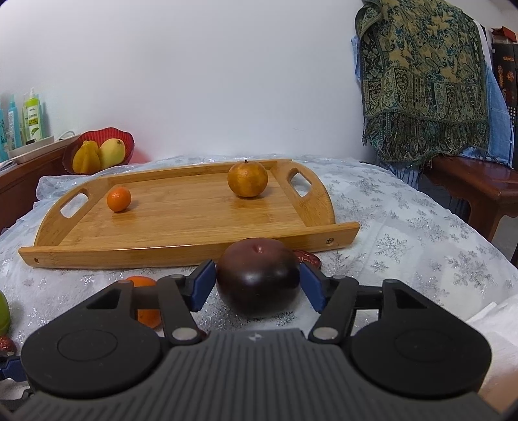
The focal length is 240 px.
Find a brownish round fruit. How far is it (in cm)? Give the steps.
Position in the image: (247, 178)
Endpoints: (227, 178), (267, 178)
Size in the image = 267 - 227 = 40 px
Actual size ≈ 5.3 cm
Distance = focal length * actual size / size in the image = 240 * 5.3 / 40 = 31.8 cm
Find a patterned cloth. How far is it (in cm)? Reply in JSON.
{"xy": [423, 72], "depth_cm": 53.3}
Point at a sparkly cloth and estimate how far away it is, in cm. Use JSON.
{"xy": [411, 240], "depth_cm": 23.6}
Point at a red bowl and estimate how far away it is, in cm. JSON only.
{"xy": [106, 133], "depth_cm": 62.5}
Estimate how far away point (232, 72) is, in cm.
62.8
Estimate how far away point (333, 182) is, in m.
0.40
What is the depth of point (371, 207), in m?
0.31
